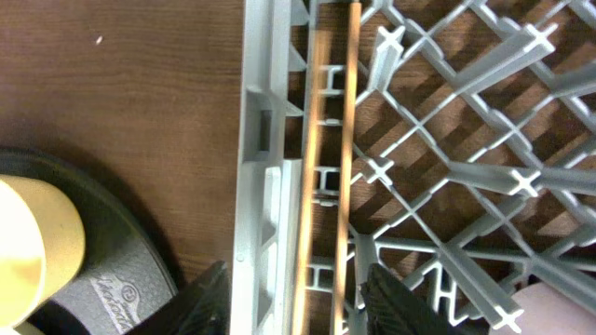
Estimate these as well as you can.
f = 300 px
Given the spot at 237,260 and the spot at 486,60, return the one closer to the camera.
the spot at 237,260
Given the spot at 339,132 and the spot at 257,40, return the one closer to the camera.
the spot at 257,40
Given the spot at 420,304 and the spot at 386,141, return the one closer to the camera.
the spot at 420,304
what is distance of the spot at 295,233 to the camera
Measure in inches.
about 7.6 inches
